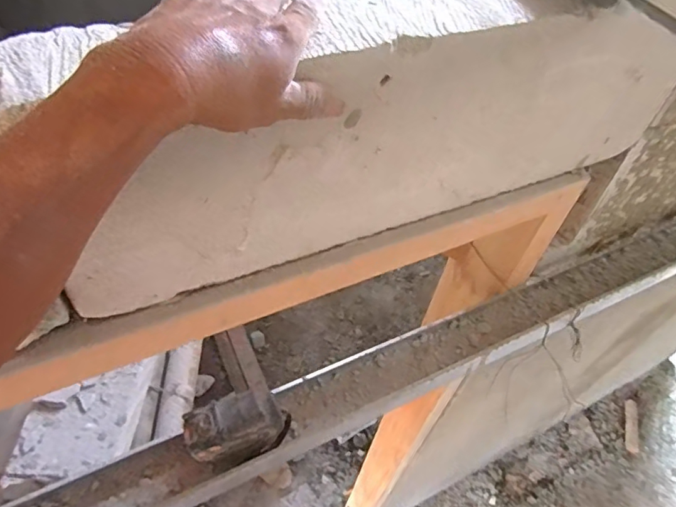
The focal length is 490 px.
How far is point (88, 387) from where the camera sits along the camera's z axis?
0.74 metres

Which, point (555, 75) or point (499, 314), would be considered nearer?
point (555, 75)

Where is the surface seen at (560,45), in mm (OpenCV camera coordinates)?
(176, -165, 372)

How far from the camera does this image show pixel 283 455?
54.8cm

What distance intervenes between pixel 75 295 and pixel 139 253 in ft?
0.17

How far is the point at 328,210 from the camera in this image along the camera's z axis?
40.9 centimetres

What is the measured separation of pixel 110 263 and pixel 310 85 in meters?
0.18

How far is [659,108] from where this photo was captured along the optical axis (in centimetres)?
52.4

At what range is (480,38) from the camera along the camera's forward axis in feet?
1.09

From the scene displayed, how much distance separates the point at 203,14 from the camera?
0.792 feet

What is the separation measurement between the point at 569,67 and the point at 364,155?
0.19m

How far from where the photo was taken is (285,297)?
449 mm

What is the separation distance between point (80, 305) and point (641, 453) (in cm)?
277.9

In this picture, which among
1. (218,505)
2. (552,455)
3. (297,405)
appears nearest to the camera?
(297,405)

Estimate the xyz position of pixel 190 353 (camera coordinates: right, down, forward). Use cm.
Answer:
(-25.6, 17.1, 87.9)

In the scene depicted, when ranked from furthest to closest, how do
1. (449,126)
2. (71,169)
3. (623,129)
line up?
1. (623,129)
2. (449,126)
3. (71,169)

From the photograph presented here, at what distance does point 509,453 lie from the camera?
7.708 feet

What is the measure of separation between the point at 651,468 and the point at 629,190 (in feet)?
7.57

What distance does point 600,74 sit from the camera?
0.43 m

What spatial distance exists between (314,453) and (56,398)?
1.82 m

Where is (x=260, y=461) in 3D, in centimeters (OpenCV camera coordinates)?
(-8.0, 21.6, 53.6)

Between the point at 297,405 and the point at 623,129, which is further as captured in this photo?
the point at 297,405

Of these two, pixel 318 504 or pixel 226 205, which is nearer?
pixel 226 205
